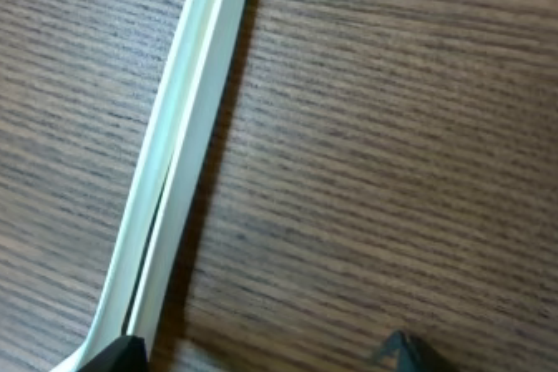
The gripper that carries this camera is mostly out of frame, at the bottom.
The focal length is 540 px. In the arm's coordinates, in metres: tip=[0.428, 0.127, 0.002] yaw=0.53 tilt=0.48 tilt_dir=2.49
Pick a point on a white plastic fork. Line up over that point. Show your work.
White plastic fork: pixel (210, 22)
Going straight down, the gripper lands at: (280, 342)
Error right in the image ≈ -0.014 m
Error up in the image ≈ 0.063 m
Image right, in the arm's axes = (cos(yaw), sin(yaw)) = (cos(0.53), sin(0.53)) = (0.863, 0.506)
Image up, in the arm's axes = (-sin(yaw), cos(yaw)) = (-0.506, 0.863)
Move = error right × image right + error up × image up = -0.014 × (0.863, 0.506) + 0.063 × (-0.506, 0.863) = (-0.044, 0.047) m
Goal = tip + move = (0.428, 0.127) + (-0.044, 0.047) = (0.384, 0.174) m
Distance to move = √((-0.044)² + 0.047²) = 0.064 m
Lined up to begin with (within 0.02 m)? 0.064 ≥ 0.02, so no
